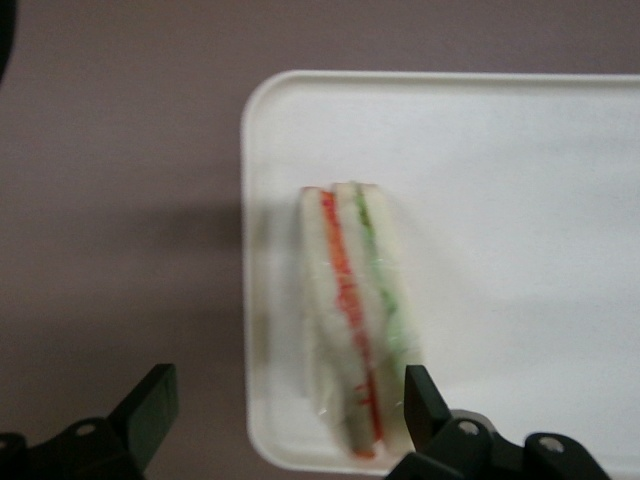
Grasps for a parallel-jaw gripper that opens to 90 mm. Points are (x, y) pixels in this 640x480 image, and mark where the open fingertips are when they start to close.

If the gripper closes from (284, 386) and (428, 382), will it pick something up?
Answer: Yes

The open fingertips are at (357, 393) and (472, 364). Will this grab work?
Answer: No

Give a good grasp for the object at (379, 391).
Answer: [[280, 384], [431, 378]]

